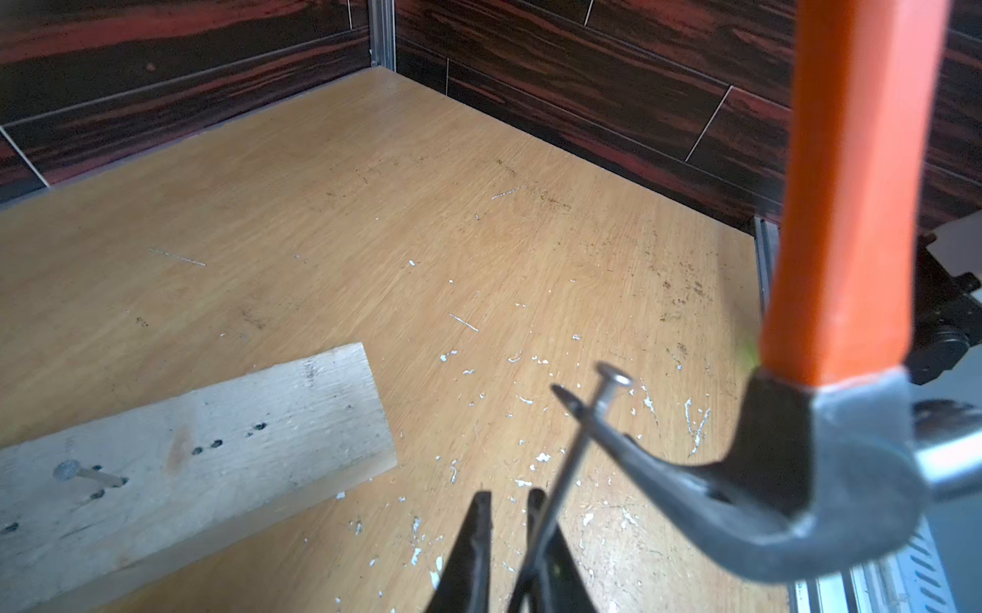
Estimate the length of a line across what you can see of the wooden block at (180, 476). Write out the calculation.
Actual span ≈ 8.4 cm
Edge pixels: (157, 402), (206, 555)
Span in pixels = √((206 − 157)² + (555 − 402)²) = 161 px
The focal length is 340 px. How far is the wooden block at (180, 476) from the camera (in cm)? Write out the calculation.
Depth = focal length × actual span / span in pixels = 340 × 8.4 / 161 = 17.7 cm
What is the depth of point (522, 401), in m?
0.292
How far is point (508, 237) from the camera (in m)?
0.414
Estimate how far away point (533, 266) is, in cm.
39.2
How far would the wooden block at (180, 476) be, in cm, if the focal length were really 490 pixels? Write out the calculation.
Depth = focal length × actual span / span in pixels = 490 × 8.4 / 161 = 25.6 cm
